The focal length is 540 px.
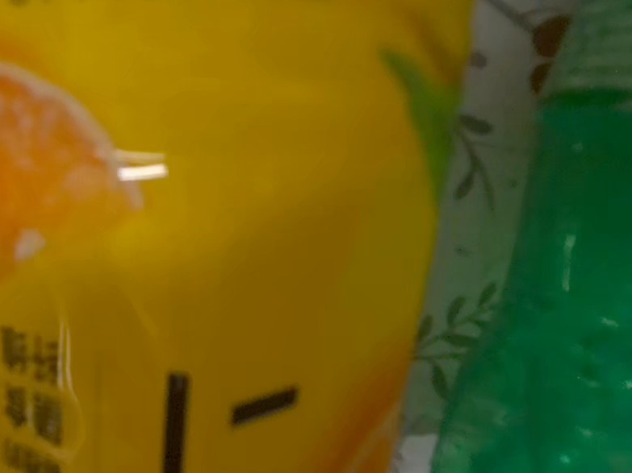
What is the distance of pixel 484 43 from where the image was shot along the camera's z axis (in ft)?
0.354

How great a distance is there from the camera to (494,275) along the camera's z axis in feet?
0.380

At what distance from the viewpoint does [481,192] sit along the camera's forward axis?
11.3 centimetres

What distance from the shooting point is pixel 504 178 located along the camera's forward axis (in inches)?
4.43

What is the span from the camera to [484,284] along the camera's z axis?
0.381 ft

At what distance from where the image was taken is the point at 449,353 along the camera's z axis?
0.118m

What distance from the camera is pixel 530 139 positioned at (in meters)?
0.112

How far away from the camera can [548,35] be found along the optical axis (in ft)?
0.357
